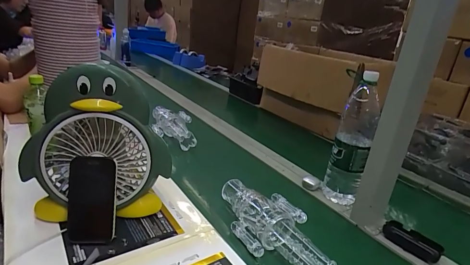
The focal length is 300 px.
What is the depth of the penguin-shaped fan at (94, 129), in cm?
57.3
